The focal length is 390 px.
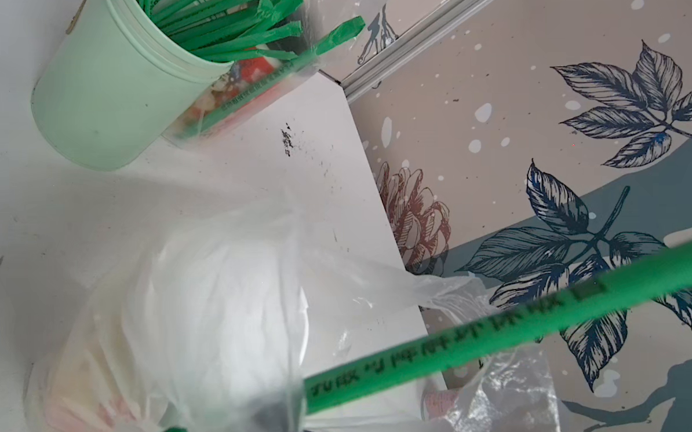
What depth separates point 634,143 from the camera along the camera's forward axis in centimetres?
67.3

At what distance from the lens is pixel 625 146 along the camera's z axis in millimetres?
679

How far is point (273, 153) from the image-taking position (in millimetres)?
574

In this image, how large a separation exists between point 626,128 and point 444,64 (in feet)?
1.080

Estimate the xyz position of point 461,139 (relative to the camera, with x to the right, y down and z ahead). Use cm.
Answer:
(21.5, -14.3, 82.3)

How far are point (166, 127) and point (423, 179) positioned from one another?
0.625 m

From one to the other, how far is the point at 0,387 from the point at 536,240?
740 millimetres

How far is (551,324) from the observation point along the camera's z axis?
0.107m

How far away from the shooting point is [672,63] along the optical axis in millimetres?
660

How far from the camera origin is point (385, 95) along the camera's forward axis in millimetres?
936

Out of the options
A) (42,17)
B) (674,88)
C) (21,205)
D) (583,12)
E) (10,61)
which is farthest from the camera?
(583,12)

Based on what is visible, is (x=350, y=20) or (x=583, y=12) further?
(x=583, y=12)

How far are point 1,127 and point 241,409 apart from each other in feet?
1.047

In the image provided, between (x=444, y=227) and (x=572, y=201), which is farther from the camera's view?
(x=444, y=227)

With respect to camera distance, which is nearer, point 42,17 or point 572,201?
point 42,17

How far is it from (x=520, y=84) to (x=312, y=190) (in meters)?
0.432

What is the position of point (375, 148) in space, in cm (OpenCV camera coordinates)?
(5.9, -14.9, 93.3)

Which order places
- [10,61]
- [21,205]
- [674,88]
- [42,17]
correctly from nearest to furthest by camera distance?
[21,205] < [10,61] < [42,17] < [674,88]

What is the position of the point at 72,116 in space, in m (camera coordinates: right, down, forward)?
(-0.218, -0.074, 0.270)

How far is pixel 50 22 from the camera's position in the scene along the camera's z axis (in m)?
0.327

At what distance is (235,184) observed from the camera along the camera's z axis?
0.475m

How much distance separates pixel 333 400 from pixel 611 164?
0.706 meters

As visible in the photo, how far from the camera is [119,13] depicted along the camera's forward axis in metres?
0.222
